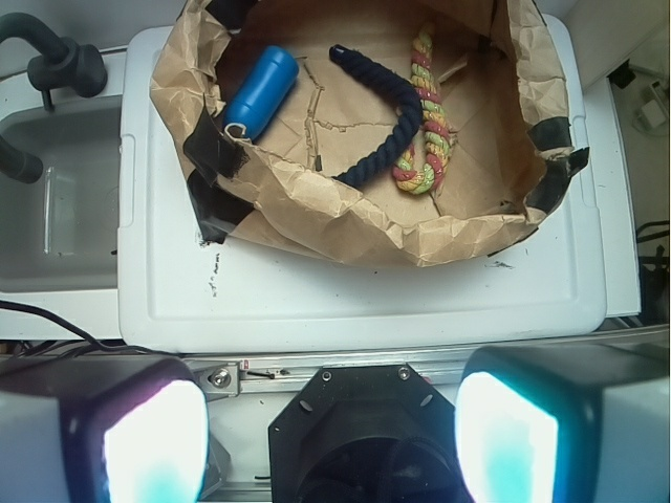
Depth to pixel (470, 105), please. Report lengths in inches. 10.4 inches.
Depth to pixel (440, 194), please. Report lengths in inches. 10.2 inches.
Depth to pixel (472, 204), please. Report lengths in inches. 10.2 inches.
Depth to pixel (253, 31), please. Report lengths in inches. 10.6 inches.
